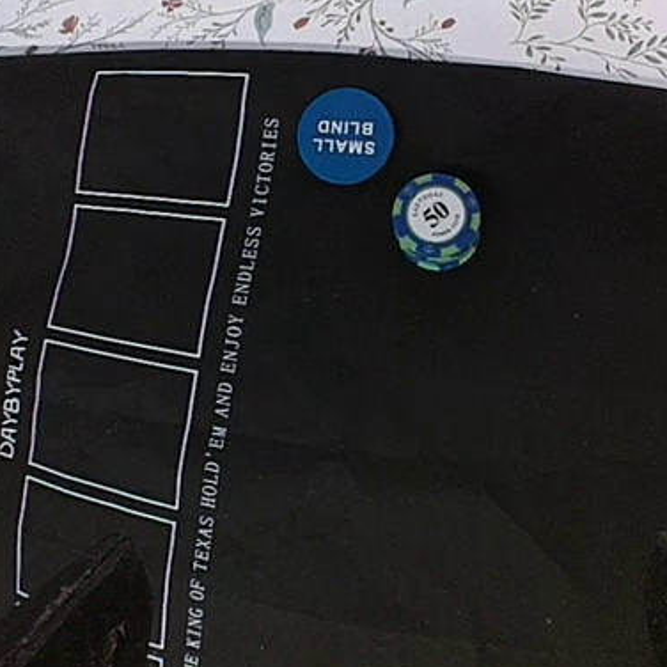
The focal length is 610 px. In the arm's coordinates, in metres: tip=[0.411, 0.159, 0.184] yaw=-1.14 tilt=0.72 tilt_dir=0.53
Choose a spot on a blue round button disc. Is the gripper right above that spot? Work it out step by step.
Blue round button disc: pixel (345, 137)
Going straight down, the gripper lands at: (429, 482)
Error right in the image ≈ -0.036 m
Error up in the image ≈ 0.164 m
Image right, in the arm's axes = (cos(yaw), sin(yaw)) = (cos(-1.14), sin(-1.14)) = (0.418, -0.909)
Image up, in the arm's axes = (-sin(yaw), cos(yaw)) = (0.909, 0.418)
Move = error right · image right + error up · image up = -0.036 · (0.418, -0.909) + 0.164 · (0.909, 0.418) = (0.134, 0.101) m
New position = tip + move = (0.411, 0.159) + (0.134, 0.101) = (0.545, 0.260) m
Distance to move = √(0.134² + 0.101²) = 0.168 m
Lined up (within 0.02 m)? 0.168 ≥ 0.02, so no
